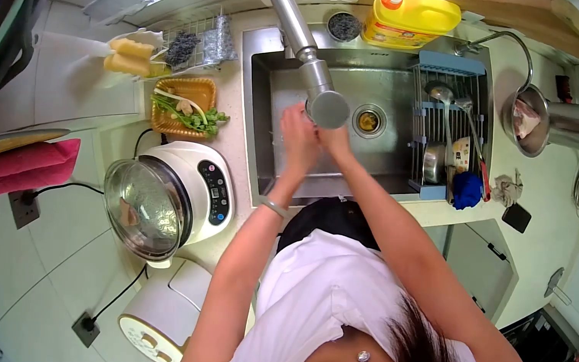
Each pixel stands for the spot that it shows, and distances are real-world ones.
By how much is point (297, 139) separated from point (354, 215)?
18.3 centimetres

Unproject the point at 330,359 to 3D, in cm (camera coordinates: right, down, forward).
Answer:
(3.7, 18.1, 18.7)

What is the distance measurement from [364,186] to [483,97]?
1.594 ft

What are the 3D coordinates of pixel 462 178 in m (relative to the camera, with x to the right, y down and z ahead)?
(0.412, -0.007, 0.453)

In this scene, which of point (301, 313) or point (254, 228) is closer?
point (301, 313)

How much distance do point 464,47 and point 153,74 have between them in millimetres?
745

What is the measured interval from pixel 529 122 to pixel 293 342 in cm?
77.5

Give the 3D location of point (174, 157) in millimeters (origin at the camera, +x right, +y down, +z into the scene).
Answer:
(-271, -56, 507)

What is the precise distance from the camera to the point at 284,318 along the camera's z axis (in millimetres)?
253

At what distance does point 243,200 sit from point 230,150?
129 millimetres

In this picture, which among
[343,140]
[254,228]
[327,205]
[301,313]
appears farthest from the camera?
[327,205]

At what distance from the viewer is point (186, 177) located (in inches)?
20.16

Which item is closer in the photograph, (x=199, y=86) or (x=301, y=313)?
(x=301, y=313)

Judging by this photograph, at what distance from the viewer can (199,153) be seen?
20.22 inches

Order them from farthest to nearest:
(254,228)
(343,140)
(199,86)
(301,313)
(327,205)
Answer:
(199,86) > (327,205) > (343,140) > (254,228) > (301,313)

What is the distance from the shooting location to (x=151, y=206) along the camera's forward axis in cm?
50.3

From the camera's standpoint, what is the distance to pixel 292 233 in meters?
0.469

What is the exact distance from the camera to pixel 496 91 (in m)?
0.434

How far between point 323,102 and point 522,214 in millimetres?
848

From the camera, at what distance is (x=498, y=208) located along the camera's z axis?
0.513 metres

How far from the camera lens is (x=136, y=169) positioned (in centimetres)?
48.5

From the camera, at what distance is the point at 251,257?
14.12 inches
